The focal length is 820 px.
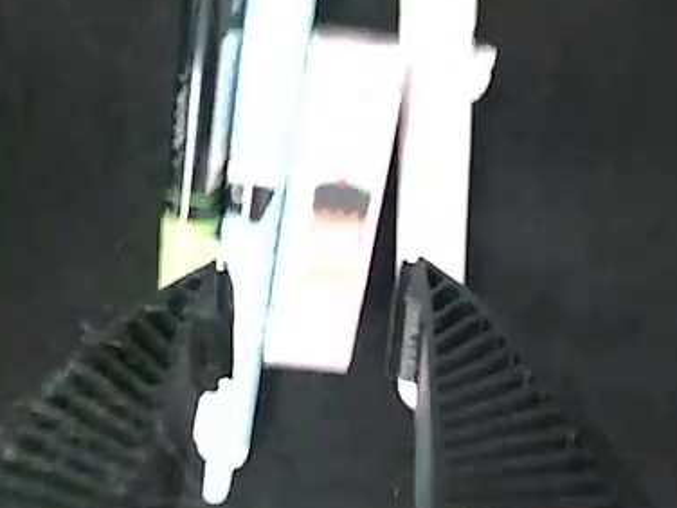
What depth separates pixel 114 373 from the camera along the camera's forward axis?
0.346 ft

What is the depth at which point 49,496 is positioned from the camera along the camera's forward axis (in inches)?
3.44

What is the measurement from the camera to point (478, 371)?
10.7cm

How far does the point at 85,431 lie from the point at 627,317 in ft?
0.380

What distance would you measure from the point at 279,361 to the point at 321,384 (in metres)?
0.016

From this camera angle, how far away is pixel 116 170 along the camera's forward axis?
6.16 inches

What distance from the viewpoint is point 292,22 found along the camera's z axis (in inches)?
5.40

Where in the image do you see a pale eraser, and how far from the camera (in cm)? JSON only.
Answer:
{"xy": [337, 172], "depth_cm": 14.9}

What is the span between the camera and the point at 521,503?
88 millimetres

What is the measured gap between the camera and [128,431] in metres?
0.097

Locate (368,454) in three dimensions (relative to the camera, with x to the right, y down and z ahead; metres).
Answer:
(0.006, 0.045, 0.188)

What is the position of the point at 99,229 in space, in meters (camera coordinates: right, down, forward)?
(-0.048, -0.005, 0.162)

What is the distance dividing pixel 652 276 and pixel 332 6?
0.083 meters

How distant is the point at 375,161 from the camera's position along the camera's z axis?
14.8cm

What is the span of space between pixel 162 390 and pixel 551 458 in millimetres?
47
